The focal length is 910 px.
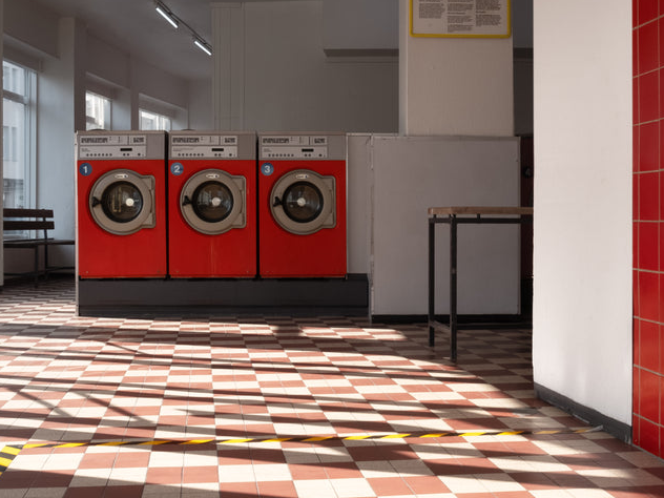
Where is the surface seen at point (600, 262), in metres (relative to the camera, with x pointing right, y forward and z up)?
(0.97, 3.26, -0.05)

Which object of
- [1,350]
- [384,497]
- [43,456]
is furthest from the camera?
[1,350]

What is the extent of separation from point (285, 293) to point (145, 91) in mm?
9069

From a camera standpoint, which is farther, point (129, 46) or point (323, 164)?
point (129, 46)

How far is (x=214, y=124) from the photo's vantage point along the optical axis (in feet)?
37.8

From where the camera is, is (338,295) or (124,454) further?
(338,295)

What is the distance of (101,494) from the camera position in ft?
8.32

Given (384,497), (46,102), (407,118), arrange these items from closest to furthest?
(384,497) < (407,118) < (46,102)

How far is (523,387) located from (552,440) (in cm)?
104

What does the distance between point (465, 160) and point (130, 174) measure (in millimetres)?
2715

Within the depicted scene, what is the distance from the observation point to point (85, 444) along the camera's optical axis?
311 cm

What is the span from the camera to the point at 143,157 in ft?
24.4

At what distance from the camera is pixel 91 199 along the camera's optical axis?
7.42m

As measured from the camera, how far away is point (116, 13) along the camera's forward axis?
1179cm

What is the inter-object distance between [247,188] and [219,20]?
16.1ft

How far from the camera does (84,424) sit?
3.41 metres

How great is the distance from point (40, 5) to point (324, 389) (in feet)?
28.7

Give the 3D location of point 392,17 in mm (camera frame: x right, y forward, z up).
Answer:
(687, 10295, 2638)

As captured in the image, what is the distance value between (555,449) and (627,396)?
1.02 feet

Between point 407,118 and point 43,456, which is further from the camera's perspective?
point 407,118

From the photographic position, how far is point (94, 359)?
5014 mm

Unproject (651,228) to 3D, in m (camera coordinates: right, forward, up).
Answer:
(1.01, 2.85, 0.06)

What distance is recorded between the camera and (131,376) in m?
4.46
